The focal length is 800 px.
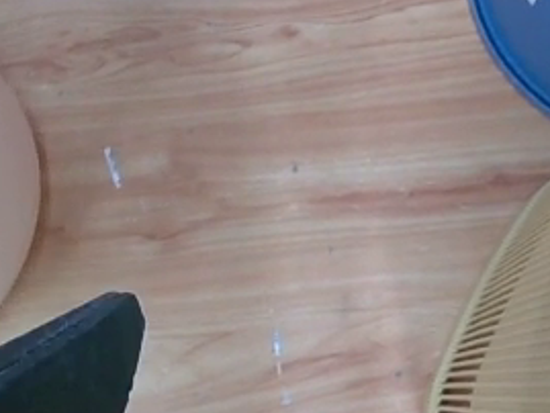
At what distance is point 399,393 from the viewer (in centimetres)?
44.5

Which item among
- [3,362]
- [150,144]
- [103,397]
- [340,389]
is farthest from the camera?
[150,144]

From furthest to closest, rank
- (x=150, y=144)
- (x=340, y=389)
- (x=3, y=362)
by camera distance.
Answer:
(x=150, y=144) → (x=340, y=389) → (x=3, y=362)

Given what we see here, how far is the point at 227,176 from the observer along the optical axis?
0.484 metres

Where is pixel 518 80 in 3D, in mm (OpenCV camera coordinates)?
(149, -78, 473)

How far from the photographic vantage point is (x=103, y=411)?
5.52 inches

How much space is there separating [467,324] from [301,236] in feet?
0.360

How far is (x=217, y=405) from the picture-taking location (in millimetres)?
453

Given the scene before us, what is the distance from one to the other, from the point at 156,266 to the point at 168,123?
0.087 metres

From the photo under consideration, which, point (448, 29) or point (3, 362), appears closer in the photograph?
point (3, 362)

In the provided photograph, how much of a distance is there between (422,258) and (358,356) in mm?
68

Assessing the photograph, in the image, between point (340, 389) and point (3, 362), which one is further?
point (340, 389)

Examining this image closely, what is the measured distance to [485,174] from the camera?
47.1cm

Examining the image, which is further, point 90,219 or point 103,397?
point 90,219

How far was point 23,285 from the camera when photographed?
0.478 m

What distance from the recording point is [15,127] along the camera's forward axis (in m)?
0.452

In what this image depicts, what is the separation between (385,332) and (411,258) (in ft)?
0.150

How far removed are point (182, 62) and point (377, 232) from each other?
15.9 centimetres

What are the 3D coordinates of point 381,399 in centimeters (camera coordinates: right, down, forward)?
(6.0, 10.9, 44.5)

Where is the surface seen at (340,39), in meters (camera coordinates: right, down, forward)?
(0.042, -0.104, 0.498)

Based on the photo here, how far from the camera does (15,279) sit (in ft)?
1.558

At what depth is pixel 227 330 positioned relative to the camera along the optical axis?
0.462 meters

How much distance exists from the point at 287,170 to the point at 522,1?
0.168 metres
